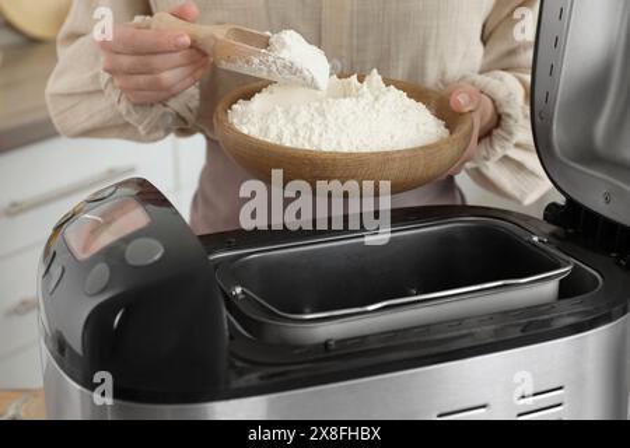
Question: Am I right that point (478, 58) is closer to the camera than point (105, 361), or not? (yes/no)
Answer: no

Question: What depth would a depth sensor at the camera report for the wooden scoop at (237, 49)?
Answer: Roughly 1109 mm from the viewpoint.

Question: how far away is point (485, 324) from the camera in this shot
Answer: Close to 941 mm.

Question: What depth does the camera see point (548, 384) at?
Answer: It's roughly 949 mm from the lens.

Question: Q: distance between the wooden scoop at (237, 49) and point (105, 361)?
Answer: 309 mm

